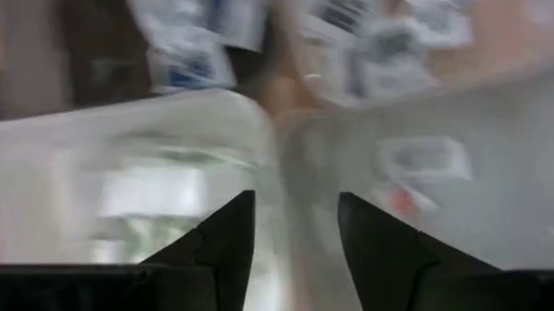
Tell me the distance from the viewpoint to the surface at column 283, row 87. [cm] 24.0 cm
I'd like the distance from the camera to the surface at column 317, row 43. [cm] 23.5 cm
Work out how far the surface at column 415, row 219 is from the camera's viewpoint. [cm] 23.2 cm
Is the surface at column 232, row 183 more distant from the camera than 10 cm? Yes
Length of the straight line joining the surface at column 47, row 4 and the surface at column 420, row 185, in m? 0.332 m
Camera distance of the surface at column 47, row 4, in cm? 24.1 cm
